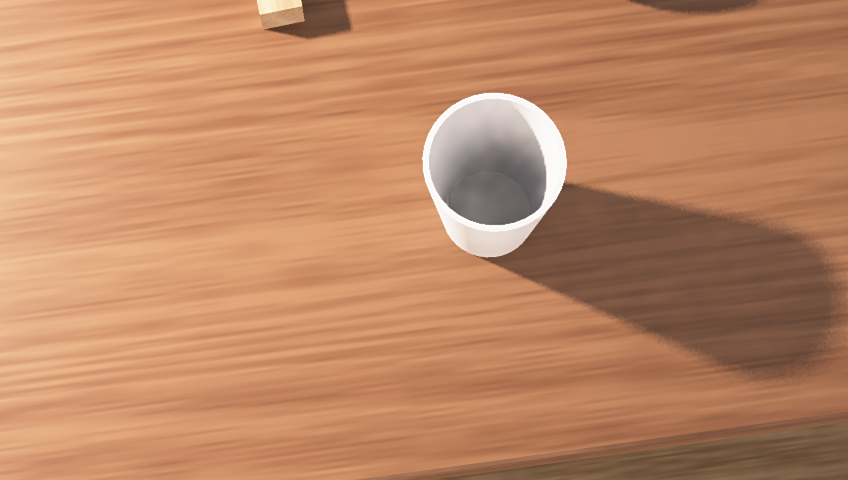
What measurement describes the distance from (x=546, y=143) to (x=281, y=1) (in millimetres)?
181

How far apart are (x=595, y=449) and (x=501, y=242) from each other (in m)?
0.126

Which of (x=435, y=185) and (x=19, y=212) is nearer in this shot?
(x=435, y=185)

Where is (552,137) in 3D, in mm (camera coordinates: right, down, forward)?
(65, -52, 1084)

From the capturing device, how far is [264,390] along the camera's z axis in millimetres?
1151

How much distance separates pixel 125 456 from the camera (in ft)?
3.749

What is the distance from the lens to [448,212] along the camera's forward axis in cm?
107.0

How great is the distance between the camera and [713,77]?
1.193 metres

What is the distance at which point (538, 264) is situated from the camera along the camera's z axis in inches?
45.98

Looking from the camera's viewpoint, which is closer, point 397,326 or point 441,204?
point 441,204

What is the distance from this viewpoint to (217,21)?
3.940 ft

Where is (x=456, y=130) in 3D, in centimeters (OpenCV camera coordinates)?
(1.7, -5.6, 110.7)

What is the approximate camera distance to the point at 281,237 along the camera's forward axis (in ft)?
3.843

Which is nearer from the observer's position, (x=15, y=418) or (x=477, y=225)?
(x=477, y=225)

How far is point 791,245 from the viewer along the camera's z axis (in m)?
1.171

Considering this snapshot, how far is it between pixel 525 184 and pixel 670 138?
8.7 centimetres

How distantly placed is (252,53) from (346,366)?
185 millimetres
